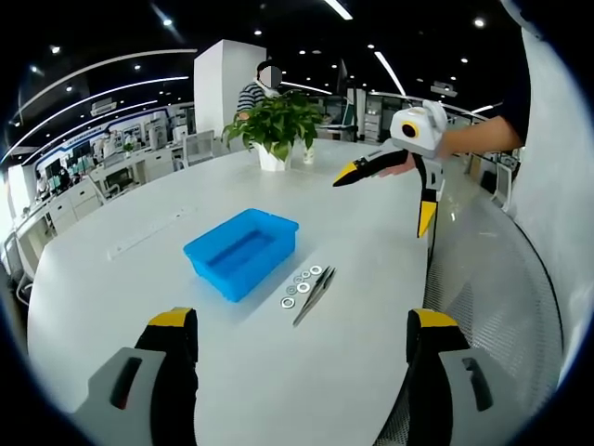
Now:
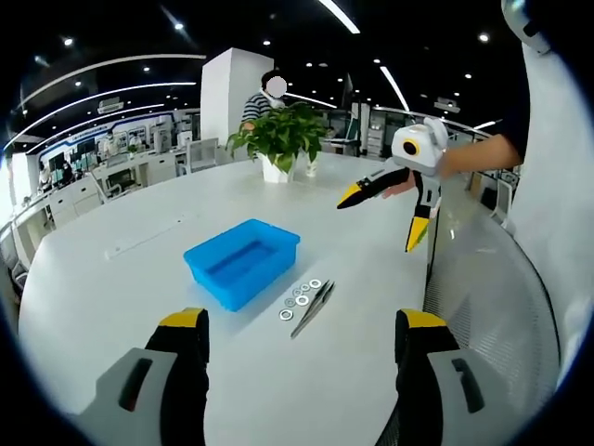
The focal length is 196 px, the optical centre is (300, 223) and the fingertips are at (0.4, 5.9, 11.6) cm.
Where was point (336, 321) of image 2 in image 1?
[338, 308]
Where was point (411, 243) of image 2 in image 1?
[422, 229]
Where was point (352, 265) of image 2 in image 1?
[352, 250]
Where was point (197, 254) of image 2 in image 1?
[196, 247]
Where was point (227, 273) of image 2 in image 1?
[227, 264]
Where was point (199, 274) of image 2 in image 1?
[200, 267]
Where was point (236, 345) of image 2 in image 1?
[238, 335]
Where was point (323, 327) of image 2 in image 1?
[326, 315]
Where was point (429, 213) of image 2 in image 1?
[435, 197]
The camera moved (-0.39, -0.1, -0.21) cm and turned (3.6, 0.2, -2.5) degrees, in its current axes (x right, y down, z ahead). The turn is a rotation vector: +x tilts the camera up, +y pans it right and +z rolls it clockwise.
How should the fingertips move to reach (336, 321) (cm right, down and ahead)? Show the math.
In image 1: (338, 308)
Lens distortion: small
With the camera's turn undone = (338, 308) rotated by (-3.6, -0.2, 2.5) degrees = (334, 325)
Disparity in y = 325 - 321 = 4 px, too small to triangulate
Estimated depth ≈ 24.1 cm
Right of the camera ≈ 4.9 cm
Down from the camera ≈ 13.4 cm
From the fingertips = (right, down, depth) - fingertips = (4.9, 13.4, 24.1) - (0.4, 5.9, 11.6) = (4.5, 7.5, 12.5) cm
Is that point where the fingertips would close? no
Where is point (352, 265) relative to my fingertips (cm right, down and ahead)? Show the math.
In image 1: (352, 250)
Lens distortion: small
With the camera's turn undone = (352, 250) rotated by (-3.6, -0.2, 2.5) degrees = (350, 265)
Disparity in x = 350 - 352 = -2 px, too small to triangulate
Estimated depth ≈ 35.3 cm
Right of the camera ≈ 9.7 cm
Down from the camera ≈ 7.7 cm
From the fingertips = (right, down, depth) - fingertips = (9.7, 7.7, 35.3) - (0.4, 5.9, 11.6) = (9.3, 1.8, 23.7) cm
Is that point where the fingertips would close? no
